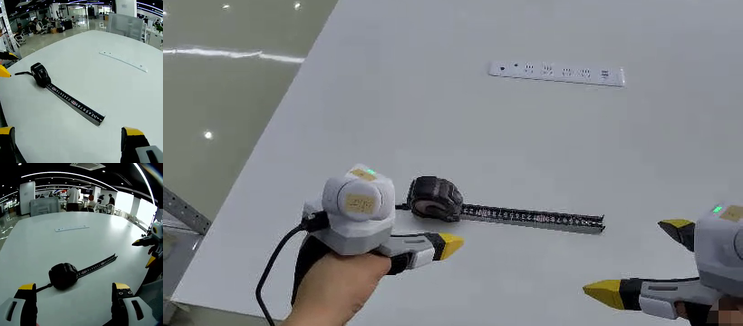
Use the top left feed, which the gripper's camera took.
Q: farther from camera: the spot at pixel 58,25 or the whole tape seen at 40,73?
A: The spot at pixel 58,25 is the farther one.
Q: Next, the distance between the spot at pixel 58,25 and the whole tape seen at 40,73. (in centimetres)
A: ~517.8cm
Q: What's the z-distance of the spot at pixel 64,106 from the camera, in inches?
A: I'd estimate 10.9in.
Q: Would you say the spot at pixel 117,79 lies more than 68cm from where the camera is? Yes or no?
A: no
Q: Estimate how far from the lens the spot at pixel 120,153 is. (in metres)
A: 0.165m.
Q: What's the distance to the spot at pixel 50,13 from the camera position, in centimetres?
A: Roughly 506.3cm.
